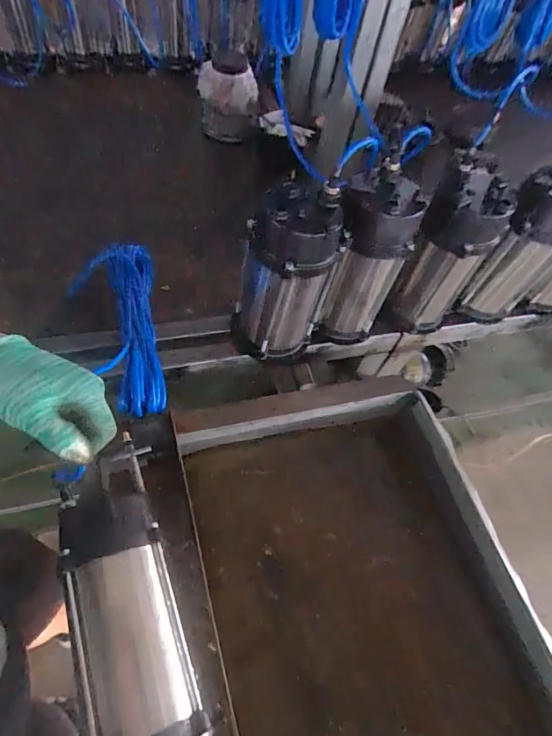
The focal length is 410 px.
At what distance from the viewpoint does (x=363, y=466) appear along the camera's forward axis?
2.448 feet

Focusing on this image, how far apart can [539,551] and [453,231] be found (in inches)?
49.55

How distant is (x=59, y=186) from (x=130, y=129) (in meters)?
0.25

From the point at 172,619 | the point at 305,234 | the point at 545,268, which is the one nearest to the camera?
the point at 172,619

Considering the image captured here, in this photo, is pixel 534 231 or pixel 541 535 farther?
pixel 541 535

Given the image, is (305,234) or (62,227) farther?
(62,227)

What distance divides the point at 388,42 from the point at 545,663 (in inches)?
40.01

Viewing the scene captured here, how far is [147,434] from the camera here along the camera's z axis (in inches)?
23.73

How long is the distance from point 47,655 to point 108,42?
1623mm

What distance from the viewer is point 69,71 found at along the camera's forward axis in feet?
3.83

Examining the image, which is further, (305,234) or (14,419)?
(305,234)

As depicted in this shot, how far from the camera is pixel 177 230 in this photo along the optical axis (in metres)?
1.20

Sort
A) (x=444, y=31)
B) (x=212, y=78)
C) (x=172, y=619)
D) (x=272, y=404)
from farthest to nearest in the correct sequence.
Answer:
(x=444, y=31)
(x=212, y=78)
(x=272, y=404)
(x=172, y=619)

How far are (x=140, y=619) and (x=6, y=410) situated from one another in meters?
0.25

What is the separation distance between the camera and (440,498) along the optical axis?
717 millimetres

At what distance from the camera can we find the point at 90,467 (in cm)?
50.7

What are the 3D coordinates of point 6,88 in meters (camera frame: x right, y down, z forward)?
(-0.675, -0.684, 1.047)

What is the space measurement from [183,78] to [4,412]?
1057mm

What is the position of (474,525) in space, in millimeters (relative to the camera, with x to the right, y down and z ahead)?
(319, 260, 669)

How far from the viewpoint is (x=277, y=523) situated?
676 mm

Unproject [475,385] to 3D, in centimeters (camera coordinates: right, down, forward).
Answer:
(94.2, 9.9, 202.6)

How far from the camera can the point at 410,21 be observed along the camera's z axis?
1.28 meters

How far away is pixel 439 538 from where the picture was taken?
68.5 centimetres
